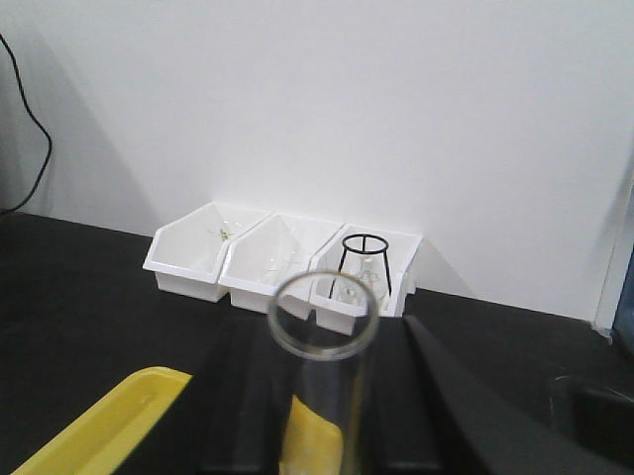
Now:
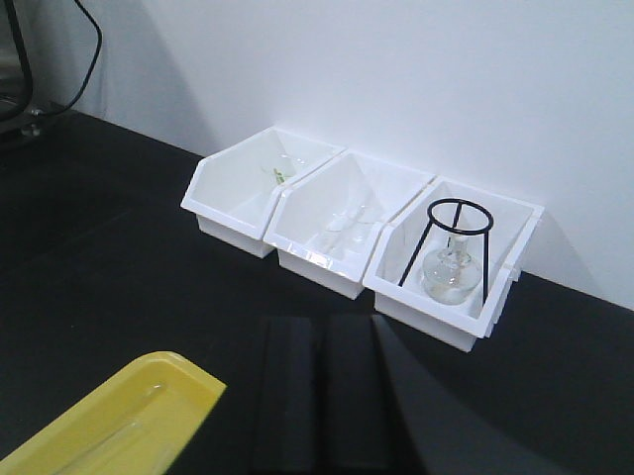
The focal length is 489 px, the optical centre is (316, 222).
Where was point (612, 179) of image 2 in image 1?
[462, 208]
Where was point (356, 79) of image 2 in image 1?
[276, 158]
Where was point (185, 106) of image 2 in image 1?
[131, 194]
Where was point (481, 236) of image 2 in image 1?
[382, 254]
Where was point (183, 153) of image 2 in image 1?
[130, 236]
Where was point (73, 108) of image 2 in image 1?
[19, 210]
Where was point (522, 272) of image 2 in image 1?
[416, 288]
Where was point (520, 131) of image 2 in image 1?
[397, 182]
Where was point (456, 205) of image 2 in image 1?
[361, 238]
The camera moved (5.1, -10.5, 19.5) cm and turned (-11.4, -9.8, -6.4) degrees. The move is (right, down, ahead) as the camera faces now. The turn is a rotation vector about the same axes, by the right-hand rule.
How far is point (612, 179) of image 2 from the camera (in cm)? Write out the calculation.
Same point in image 1: (462, 208)
Lens distortion: small
Without the rotation = (462, 208) rotated by (11.4, 9.8, 6.4) degrees = (570, 127)
Disparity in y = 127 - 179 = -52 px
Pixels from centre = 127 - 222 = -95 px
Depth = (focal length · move down - pixels from centre · move ahead) / disparity = (489 · (-10.5) - (-95) · 19.5) / (-52) = (-5134.5 - (-1852.5)) / (-52) = -3282 / (-52) = 63.1 cm
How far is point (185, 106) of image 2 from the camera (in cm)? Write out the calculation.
Same point in image 1: (131, 194)
Lens distortion: small
Without the rotation = (131, 194) rotated by (11.4, 9.8, 6.4) degrees = (227, 82)
Disparity in x = 227 - 185 = 42 px
Pixels from centre = 227 - 316 = -89 px
Depth = (focal length · move right - pixels from centre · move ahead) / disparity = (489 · 5.1 - (-89) · 19.5) / 42 = (2493.9 - (-1735.5)) / 42 = 4229.4 / 42 = 100.7 cm
